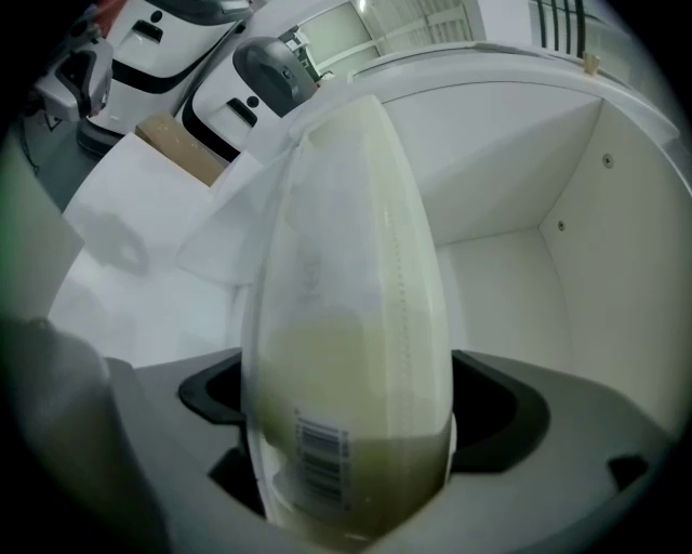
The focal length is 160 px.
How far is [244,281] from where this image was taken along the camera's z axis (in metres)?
0.424

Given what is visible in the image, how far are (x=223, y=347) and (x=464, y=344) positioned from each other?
62.9 cm

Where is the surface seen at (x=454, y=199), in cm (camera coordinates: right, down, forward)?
(11.8, -8.2, 15.4)

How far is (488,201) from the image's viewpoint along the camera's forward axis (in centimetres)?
14.8

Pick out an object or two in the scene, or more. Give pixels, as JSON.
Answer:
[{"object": "slab", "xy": [346, 325]}]

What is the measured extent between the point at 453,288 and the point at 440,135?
199 millimetres

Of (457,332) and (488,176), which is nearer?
(488,176)

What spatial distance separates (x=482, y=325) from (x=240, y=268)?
0.486 meters

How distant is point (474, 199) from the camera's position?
150 millimetres

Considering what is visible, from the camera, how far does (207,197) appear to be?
387mm

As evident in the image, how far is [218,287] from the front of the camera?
0.452 m

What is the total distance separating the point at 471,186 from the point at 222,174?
0.613 meters

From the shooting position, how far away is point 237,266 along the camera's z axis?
34.4 centimetres

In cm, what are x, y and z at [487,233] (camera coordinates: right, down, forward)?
(21.0, -6.1, 20.0)

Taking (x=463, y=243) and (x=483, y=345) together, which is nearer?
(x=483, y=345)

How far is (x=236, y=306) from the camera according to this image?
46.4cm

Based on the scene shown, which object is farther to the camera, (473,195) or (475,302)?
(475,302)

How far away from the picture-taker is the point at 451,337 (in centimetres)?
20.2
